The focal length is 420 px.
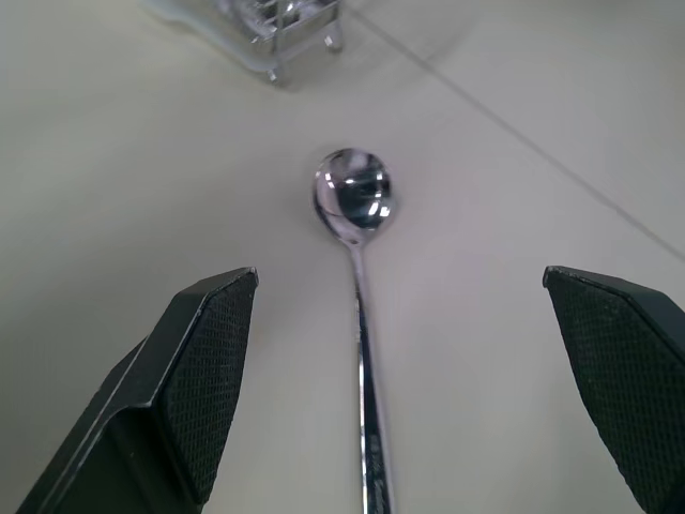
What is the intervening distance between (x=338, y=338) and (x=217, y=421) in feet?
0.373

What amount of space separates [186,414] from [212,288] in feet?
0.080

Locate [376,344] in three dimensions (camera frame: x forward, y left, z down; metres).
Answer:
(0.190, -0.017, 0.039)

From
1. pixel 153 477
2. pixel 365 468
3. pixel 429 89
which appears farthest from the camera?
pixel 429 89

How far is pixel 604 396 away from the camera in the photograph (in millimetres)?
79

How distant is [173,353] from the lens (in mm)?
63

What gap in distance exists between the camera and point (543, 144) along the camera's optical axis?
293mm

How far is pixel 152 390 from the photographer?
0.058 metres

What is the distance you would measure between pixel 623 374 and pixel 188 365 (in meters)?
0.074

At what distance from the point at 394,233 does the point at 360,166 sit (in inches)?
1.67

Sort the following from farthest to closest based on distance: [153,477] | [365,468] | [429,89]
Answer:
[429,89] > [365,468] > [153,477]

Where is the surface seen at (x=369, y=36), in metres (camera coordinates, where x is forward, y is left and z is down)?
(0.301, -0.023, -0.157)

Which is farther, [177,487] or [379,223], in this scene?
[379,223]

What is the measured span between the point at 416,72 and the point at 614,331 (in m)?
0.261

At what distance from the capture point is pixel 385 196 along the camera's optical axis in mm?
227

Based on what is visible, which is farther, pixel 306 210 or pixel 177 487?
pixel 306 210

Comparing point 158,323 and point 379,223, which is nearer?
point 158,323

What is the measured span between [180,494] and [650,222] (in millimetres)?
326

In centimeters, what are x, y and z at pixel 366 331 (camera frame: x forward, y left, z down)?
(19.2, -1.3, 3.4)

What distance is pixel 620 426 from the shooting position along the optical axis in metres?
0.075

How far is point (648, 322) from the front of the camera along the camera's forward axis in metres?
0.069

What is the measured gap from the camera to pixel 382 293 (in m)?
0.202

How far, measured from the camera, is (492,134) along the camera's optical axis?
0.284m
